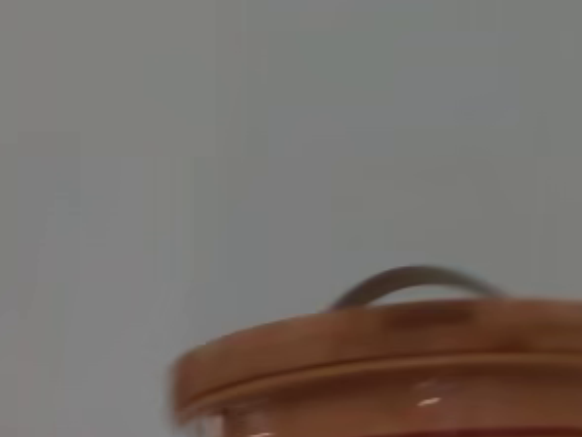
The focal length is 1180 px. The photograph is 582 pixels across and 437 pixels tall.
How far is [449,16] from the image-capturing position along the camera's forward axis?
43.8 cm

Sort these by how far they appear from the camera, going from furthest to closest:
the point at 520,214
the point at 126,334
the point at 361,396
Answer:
1. the point at 126,334
2. the point at 520,214
3. the point at 361,396

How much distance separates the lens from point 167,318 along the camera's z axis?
48.8 cm

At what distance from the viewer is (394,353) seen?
0.273m

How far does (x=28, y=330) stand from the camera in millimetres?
518

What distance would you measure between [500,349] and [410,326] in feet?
0.070

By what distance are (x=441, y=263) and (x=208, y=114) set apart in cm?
11.7

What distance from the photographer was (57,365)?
509 mm

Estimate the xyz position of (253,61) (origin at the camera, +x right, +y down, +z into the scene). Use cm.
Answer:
(-1.5, -6.2, 47.7)

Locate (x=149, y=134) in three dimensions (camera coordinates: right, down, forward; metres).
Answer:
(-0.058, -0.035, 0.498)

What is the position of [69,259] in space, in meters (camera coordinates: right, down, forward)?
(-0.093, 0.018, 0.513)

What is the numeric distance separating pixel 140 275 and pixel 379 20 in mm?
144

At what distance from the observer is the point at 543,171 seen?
1.374 feet

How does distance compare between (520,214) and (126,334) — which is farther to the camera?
(126,334)

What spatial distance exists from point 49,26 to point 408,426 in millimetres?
311

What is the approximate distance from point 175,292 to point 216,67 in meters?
0.093

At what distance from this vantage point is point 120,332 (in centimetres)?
49.8

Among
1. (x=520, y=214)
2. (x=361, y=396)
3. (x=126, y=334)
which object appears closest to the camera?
(x=361, y=396)

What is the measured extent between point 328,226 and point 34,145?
5.70 inches

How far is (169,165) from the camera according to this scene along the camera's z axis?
1.618 ft

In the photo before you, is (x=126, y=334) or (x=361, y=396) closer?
(x=361, y=396)

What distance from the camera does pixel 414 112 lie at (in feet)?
1.453
